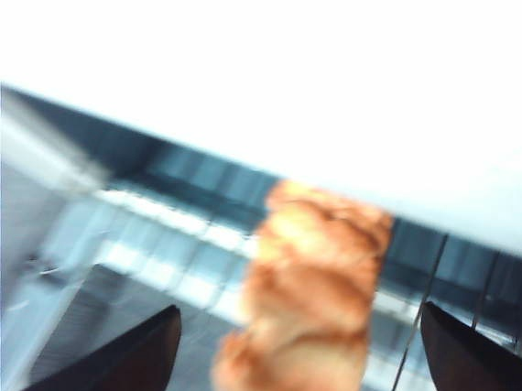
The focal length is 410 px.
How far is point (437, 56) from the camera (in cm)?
8.4
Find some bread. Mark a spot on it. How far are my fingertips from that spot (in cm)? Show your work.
Where the fingertips would meet: pixel (303, 317), depth ≈ 12.3 cm
Bread: pixel (311, 303), depth ≈ 14.8 cm
Forward = object depth − fingertip depth = 14.8 − 12.3 = 2.5 cm
Right of the fingertips ≈ 0.3 cm
Down from the fingertips ≈ 0.1 cm
Straight-line distance = √(forward² + right² + down²) = √(2.5² + 0.3² + 0.1²) = 2.5 cm
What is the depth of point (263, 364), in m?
0.141
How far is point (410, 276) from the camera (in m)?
0.246
